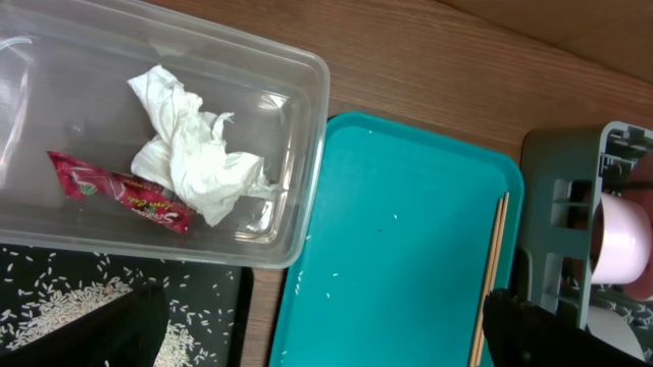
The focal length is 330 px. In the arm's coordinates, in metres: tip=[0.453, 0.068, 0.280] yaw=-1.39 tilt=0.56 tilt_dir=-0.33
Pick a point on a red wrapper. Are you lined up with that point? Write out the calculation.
Red wrapper: at (87, 181)
Spot straight below the gripper: (251, 220)
Offset right in the image ≈ -0.150 m
Offset up in the image ≈ 0.040 m
Image right, in the arm's axes = (cos(yaw), sin(yaw)) = (cos(-1.39), sin(-1.39)) = (0.180, -0.984)
Image up, in the arm's axes = (-sin(yaw), cos(yaw)) = (0.984, 0.180)
Move = offset right × image right + offset up × image up = -0.150 × (0.180, -0.984) + 0.040 × (0.984, 0.180) = (0.012, 0.155) m
New position = tip + move = (0.453, 0.068) + (0.012, 0.155) = (0.465, 0.223) m
Length of the move = √(0.012² + 0.155²) = 0.155 m
Lined up (within 0.02 m)? 0.155 ≥ 0.02, so no
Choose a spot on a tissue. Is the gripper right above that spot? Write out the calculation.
Tissue: at (182, 159)
Spot straight below the gripper: (251, 220)
Offset right in the image ≈ -0.066 m
Offset up in the image ≈ 0.061 m
Image right, in the arm's axes = (cos(yaw), sin(yaw)) = (cos(-1.39), sin(-1.39)) = (0.180, -0.984)
Image up, in the arm's axes = (-sin(yaw), cos(yaw)) = (0.984, 0.180)
Move = offset right × image right + offset up × image up = -0.066 × (0.180, -0.984) + 0.061 × (0.984, 0.180) = (0.048, 0.076) m
New position = tip + move = (0.453, 0.068) + (0.048, 0.076) = (0.501, 0.144) m
Length of the move = √(0.048² + 0.076²) = 0.090 m
Lined up (within 0.02 m)? 0.090 ≥ 0.02, so no
